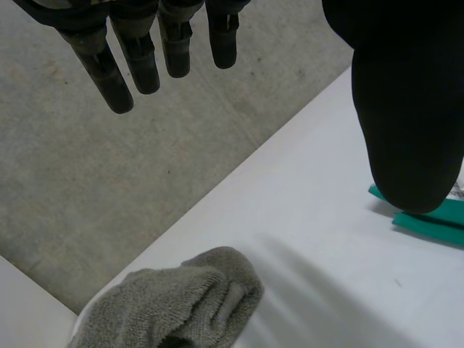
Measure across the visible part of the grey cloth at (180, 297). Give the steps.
True span ~ 16.2 cm
Opposite edges: (97, 297), (261, 297)
Span in the image = 261 - 97 = 164 px
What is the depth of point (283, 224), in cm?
36.5
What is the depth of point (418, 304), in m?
0.185
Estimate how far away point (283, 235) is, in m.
0.346
